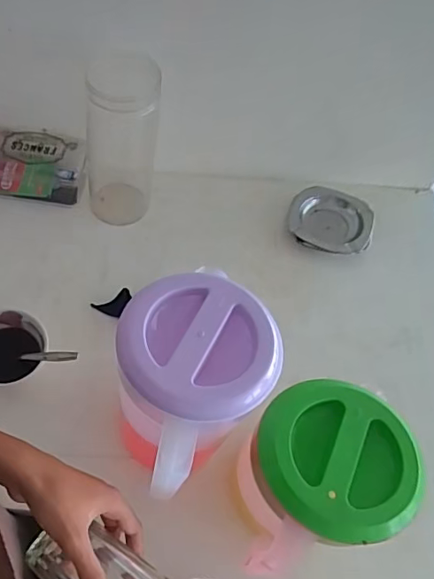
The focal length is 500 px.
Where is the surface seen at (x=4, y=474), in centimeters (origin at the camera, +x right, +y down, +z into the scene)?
(-16.2, 14.1, 34.6)

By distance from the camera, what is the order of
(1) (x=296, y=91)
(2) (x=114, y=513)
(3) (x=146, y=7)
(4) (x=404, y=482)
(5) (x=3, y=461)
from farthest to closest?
1. (1) (x=296, y=91)
2. (3) (x=146, y=7)
3. (4) (x=404, y=482)
4. (2) (x=114, y=513)
5. (5) (x=3, y=461)

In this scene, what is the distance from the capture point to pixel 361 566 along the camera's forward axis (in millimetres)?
543

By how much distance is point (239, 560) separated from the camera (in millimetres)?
510

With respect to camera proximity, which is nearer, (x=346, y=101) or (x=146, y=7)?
(x=146, y=7)

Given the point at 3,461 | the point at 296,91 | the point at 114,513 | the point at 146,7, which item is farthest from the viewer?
the point at 296,91

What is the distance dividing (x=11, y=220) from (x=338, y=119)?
507mm

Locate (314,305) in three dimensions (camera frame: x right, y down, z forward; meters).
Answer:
(0.126, 0.027, 0.736)

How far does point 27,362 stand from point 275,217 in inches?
16.78

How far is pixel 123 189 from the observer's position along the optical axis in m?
0.777

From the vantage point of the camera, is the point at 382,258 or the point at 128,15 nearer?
the point at 128,15

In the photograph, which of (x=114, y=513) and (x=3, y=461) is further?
(x=114, y=513)

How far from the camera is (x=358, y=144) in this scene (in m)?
0.843

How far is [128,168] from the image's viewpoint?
78.4cm

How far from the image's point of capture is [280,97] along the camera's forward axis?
78.8 centimetres

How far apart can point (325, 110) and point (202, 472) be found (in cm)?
55.7

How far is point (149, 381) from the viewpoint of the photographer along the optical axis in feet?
1.203

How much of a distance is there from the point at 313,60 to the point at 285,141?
0.429 ft

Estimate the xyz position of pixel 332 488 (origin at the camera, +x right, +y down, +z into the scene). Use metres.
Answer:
(0.090, 0.165, 0.424)

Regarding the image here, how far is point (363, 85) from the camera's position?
76.8cm

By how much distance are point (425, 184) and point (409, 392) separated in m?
0.361

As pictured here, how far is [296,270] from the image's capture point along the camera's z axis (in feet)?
2.469

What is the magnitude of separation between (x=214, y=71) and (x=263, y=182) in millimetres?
181
